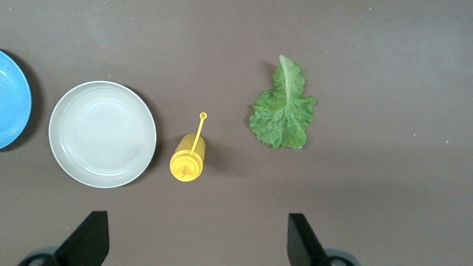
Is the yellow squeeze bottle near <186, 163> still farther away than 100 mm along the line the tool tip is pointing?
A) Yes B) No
A

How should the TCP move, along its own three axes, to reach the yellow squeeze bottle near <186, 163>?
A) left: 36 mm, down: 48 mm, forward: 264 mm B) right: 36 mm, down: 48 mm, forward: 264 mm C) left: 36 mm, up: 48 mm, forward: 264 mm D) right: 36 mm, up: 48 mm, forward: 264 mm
A

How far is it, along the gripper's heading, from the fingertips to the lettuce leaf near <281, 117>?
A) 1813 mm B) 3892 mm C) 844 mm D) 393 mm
D

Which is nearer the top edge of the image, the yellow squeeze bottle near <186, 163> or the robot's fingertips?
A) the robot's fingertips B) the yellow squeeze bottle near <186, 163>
B

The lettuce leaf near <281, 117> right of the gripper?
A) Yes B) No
A

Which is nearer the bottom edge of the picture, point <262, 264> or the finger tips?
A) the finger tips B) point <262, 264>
B

